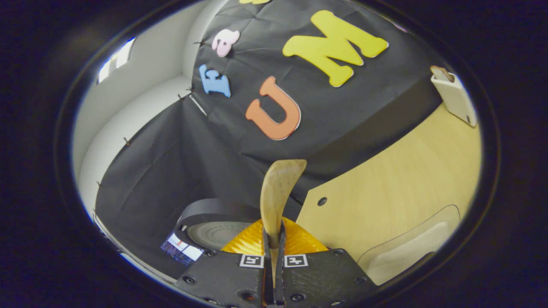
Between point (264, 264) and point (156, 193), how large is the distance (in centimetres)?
115.5

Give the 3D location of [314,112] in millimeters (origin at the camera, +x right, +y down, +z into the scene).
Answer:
(180, -266, 548)

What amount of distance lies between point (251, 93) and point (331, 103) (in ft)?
1.277

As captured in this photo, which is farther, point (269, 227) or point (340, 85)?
point (340, 85)

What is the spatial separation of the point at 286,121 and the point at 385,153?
491 mm

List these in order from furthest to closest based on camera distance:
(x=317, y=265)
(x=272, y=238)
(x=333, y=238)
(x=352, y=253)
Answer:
1. (x=333, y=238)
2. (x=352, y=253)
3. (x=272, y=238)
4. (x=317, y=265)

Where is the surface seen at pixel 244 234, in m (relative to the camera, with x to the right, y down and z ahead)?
(-0.023, 0.062, 0.101)

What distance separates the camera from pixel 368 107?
405 millimetres

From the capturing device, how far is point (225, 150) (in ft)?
2.977

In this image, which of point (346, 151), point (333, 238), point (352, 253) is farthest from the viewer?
point (346, 151)

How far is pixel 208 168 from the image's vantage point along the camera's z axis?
89.0 cm

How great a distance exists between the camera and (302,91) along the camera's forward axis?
1.642ft

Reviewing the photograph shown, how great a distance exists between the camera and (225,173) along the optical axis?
2.995 ft

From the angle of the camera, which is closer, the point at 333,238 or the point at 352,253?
the point at 352,253

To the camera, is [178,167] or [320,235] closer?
[320,235]

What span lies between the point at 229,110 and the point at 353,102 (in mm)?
680

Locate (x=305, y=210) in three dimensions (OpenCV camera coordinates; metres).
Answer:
(0.175, 0.256, 0.685)

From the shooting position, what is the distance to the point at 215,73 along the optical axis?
599 millimetres

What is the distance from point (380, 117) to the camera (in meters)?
0.405

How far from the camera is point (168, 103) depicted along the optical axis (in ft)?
2.942

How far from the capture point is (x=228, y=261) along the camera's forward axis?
0.061m

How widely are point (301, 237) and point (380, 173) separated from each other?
0.500 metres

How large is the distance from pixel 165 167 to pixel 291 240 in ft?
3.144
